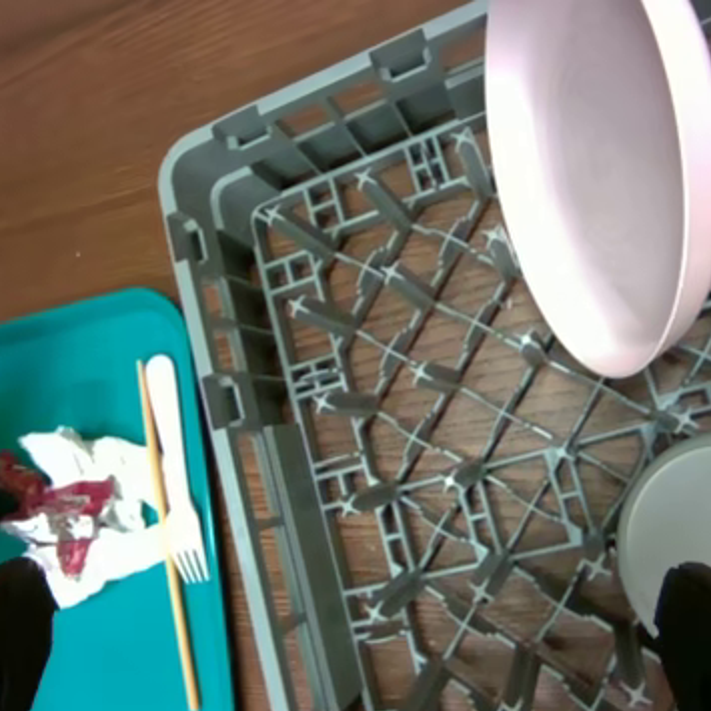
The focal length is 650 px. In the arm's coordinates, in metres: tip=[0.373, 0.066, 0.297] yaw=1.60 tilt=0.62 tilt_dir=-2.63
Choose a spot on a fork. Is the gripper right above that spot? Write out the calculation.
Fork: pixel (161, 371)
Going straight down, the gripper lands at: (517, 471)
Gap right in the image ≈ -0.242 m
Gap up in the image ≈ 0.064 m
Image right, in the arm's axes = (cos(yaw), sin(yaw)) = (cos(1.60), sin(1.60)) = (-0.029, 1.000)
Image up, in the arm's axes = (-sin(yaw), cos(yaw)) = (-1.000, -0.029)
Move = gap right × image right + gap up × image up = -0.242 × (-0.029, 1.000) + 0.064 × (-1.000, -0.029) = (-0.057, -0.244) m
New position = tip + move = (0.373, 0.066) + (-0.057, -0.244) = (0.316, -0.178) m
Length of the move = √((-0.057)² + (-0.244)²) = 0.251 m
Lined up (within 0.02 m)? 0.251 ≥ 0.02, so no
